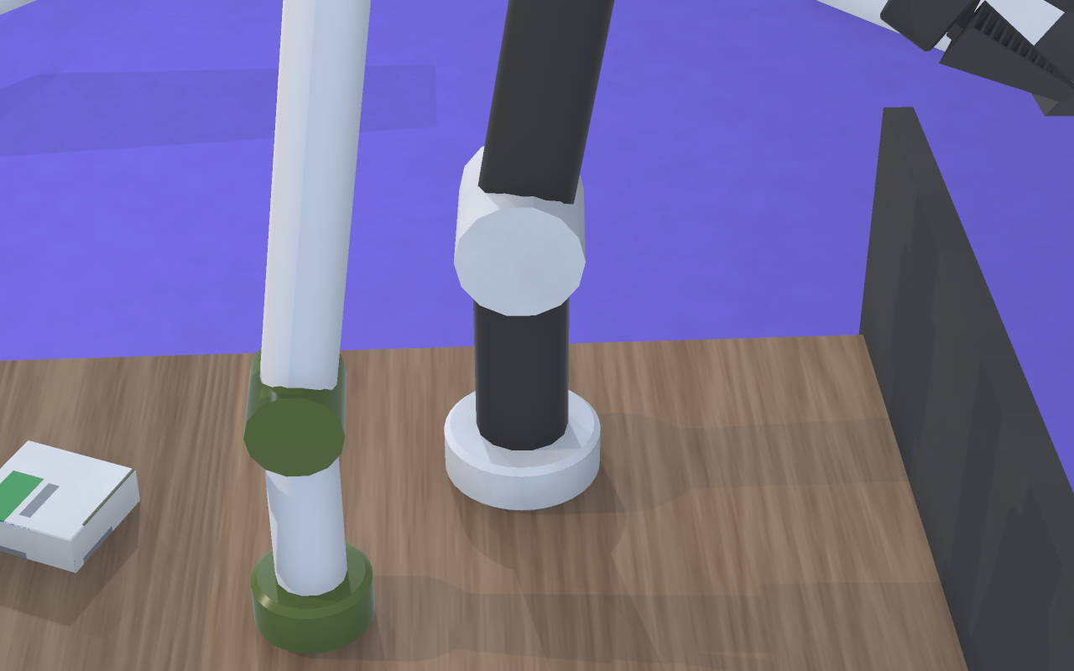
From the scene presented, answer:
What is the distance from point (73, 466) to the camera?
4.192ft

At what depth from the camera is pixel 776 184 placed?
3011 millimetres

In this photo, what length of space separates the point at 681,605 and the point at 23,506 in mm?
407

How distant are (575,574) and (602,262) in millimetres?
1625

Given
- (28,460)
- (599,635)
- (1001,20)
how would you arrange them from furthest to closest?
(28,460)
(599,635)
(1001,20)

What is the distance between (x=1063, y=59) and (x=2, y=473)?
686mm

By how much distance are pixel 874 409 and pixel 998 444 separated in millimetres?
285

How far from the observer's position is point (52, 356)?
2.657m

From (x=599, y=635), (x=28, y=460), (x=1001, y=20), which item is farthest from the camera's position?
(x=28, y=460)

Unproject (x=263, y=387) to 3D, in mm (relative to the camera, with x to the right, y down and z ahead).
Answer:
(-147, 28, 1090)

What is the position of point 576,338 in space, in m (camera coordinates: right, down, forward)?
(0.052, 0.004, 2.687)

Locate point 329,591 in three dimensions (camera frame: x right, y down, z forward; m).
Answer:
(-0.120, 0.148, 1.170)

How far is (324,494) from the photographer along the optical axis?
113.0cm

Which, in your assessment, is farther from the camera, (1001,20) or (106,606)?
(106,606)

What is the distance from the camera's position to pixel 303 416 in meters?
1.082

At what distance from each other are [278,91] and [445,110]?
87.10 inches

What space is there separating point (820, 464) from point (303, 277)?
16.83 inches

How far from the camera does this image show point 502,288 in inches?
46.92

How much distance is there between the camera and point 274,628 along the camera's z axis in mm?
1169

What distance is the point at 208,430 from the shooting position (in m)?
1.351

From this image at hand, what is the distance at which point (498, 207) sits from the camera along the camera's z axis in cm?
116.3

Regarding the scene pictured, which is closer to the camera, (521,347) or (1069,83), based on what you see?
(1069,83)
